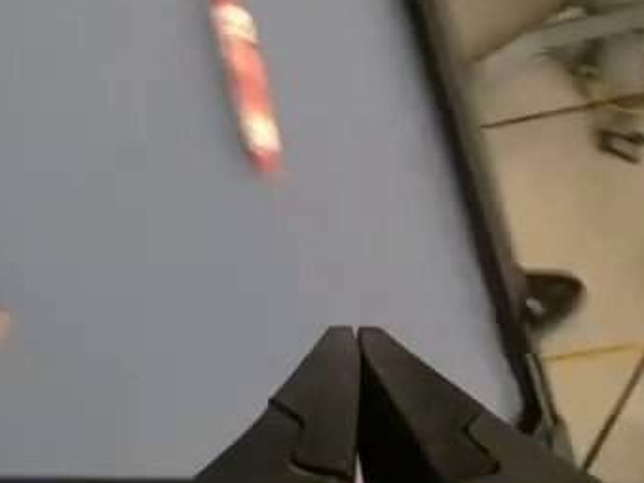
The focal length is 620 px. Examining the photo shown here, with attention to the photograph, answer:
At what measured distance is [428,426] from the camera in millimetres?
69

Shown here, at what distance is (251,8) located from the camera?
0.944 ft

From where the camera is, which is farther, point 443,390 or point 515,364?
point 515,364

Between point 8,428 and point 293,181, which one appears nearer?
point 8,428

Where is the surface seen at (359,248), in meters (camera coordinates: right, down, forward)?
(0.021, 0.004, 0.342)

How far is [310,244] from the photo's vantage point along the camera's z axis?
1.036 feet

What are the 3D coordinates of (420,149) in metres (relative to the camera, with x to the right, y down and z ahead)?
(0.060, -0.056, 0.379)

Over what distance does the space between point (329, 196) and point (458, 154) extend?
0.378ft

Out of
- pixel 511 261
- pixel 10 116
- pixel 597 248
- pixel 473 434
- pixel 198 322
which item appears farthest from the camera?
pixel 597 248

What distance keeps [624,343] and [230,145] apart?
2.956 m

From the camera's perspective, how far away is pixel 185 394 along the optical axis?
0.873 feet

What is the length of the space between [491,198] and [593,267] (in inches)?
94.60

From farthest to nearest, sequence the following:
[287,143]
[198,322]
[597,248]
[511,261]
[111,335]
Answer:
[597,248] > [511,261] > [287,143] > [198,322] > [111,335]

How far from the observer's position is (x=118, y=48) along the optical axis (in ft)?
0.795

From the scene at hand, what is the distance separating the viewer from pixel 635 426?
2.962 m

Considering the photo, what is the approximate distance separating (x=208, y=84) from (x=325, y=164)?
3.10 inches

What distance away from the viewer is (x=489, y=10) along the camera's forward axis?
2.000 meters

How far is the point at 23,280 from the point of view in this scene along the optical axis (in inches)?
8.60

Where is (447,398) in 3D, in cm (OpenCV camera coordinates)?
(1.5, 1.9, 7.7)

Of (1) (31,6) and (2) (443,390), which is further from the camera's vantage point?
(1) (31,6)

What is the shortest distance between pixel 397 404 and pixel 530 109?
229.8 cm

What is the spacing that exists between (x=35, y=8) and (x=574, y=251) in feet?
8.197

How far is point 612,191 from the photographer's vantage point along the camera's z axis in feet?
8.885
